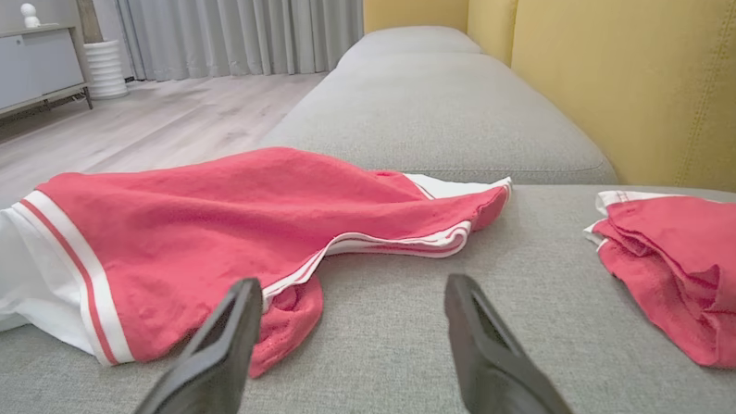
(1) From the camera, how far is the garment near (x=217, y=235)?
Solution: In this image, the depth of the garment near (x=217, y=235) is roughly 27.4 centimeters.
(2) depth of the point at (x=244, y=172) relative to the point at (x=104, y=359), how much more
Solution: Subtracting the depth of the point at (x=104, y=359) from that of the point at (x=244, y=172) gives 10.0 centimeters.
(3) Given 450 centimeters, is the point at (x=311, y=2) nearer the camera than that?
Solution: yes
